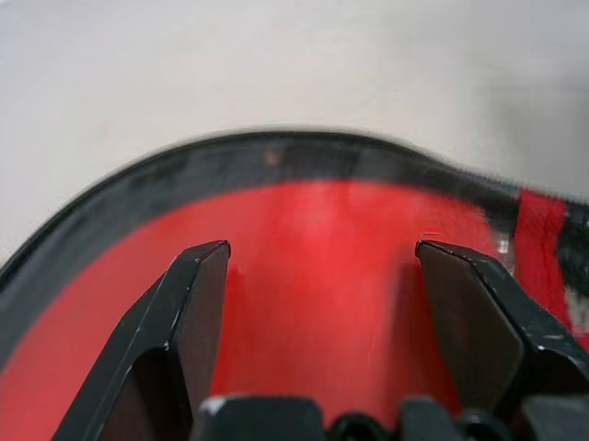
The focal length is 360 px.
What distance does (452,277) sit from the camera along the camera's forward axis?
8.2 centimetres

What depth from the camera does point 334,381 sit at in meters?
0.093

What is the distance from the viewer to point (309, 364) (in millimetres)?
96

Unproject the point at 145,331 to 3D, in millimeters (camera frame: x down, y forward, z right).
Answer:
(18, 62, -25)

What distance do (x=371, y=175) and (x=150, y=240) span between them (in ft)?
0.269

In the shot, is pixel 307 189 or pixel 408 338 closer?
pixel 408 338

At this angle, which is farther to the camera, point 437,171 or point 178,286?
point 437,171

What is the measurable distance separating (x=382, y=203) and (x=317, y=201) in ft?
0.073

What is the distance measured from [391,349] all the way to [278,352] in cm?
3.0

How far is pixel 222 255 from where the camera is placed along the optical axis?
10.2 centimetres

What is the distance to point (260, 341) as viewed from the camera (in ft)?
0.325

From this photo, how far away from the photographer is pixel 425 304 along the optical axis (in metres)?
0.100

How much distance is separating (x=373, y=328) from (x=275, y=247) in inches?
1.59

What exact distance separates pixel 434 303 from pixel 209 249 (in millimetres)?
59

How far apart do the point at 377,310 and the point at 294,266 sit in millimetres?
29

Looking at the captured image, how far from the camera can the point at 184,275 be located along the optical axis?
73mm

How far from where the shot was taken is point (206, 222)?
0.131m

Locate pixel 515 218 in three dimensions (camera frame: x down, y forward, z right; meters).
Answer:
(-0.002, 0.107, 0.066)

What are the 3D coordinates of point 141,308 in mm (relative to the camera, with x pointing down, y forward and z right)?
(15, 66, -28)

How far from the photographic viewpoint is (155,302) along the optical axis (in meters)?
0.067
